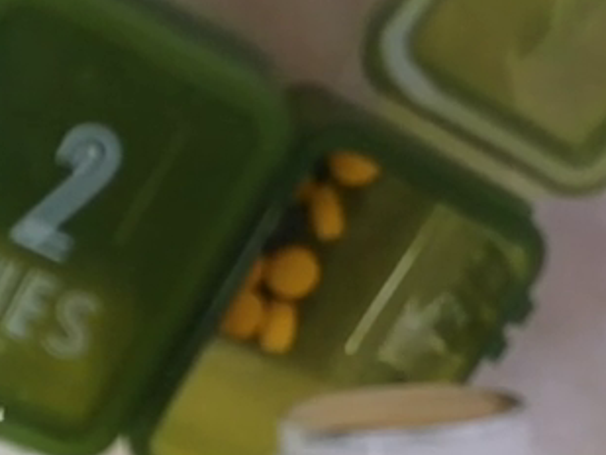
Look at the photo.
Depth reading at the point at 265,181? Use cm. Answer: 8.4
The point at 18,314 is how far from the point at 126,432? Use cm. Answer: 1.6
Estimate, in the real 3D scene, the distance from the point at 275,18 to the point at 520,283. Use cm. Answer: 3.7
